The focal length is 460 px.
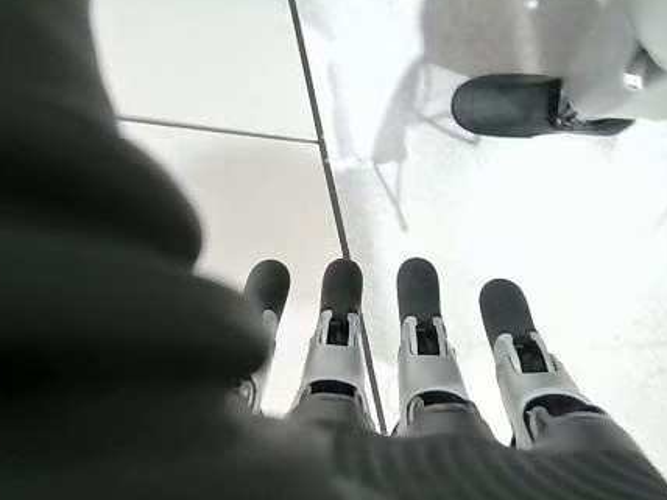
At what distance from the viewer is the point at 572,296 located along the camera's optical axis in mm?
541

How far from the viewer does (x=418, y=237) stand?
58.0 cm

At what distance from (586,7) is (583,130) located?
0.13 meters

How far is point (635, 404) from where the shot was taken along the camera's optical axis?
534mm

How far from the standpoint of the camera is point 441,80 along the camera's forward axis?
554mm

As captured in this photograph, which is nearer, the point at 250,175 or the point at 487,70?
the point at 250,175

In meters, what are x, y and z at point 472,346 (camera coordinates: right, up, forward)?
(0.174, -0.121, 0.575)

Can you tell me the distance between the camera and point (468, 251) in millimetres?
566

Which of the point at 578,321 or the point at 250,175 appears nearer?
the point at 250,175

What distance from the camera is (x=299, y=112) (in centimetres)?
47.9

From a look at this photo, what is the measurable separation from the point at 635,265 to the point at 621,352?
4.04 inches

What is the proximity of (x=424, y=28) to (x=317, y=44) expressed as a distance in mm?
131

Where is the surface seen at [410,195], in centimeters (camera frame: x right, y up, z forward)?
(9.6, 6.7, 57.7)

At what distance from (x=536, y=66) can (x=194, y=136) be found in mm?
408

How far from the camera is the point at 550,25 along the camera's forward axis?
51.9 centimetres

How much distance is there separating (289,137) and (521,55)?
0.29 metres

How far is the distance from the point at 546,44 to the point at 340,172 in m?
0.27

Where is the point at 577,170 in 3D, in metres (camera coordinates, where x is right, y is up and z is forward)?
(0.275, 0.089, 0.527)

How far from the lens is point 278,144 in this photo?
421mm

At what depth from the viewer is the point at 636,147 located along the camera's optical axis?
50.9 cm
